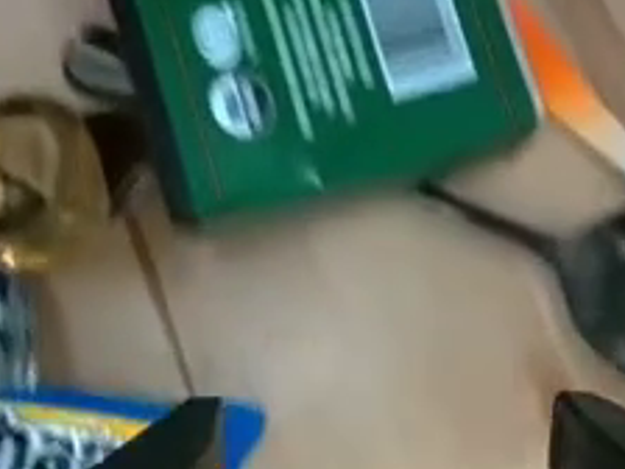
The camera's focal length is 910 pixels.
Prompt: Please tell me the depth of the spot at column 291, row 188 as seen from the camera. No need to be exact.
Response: Approximately 193 millimetres.

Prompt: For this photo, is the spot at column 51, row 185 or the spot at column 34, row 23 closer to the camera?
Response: The spot at column 51, row 185.

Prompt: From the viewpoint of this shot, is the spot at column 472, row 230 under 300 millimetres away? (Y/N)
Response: Y.

